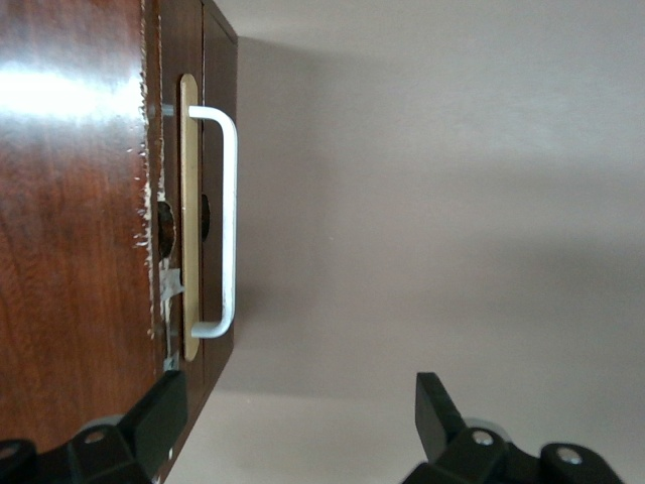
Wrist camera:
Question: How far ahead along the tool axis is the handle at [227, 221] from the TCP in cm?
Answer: Around 12.4 centimeters forward.

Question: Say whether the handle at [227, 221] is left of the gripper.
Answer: Yes

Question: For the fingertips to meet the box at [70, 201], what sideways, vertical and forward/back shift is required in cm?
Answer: Shift 13.4 centimeters to the left, 8.3 centimeters up and 6.2 centimeters forward.

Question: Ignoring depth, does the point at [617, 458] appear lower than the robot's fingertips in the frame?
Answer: Yes.

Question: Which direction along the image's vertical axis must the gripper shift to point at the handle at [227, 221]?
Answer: Up in the wrist-cam view.

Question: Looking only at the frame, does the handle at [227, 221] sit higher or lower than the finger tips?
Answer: The handle at [227, 221] is higher in the frame.

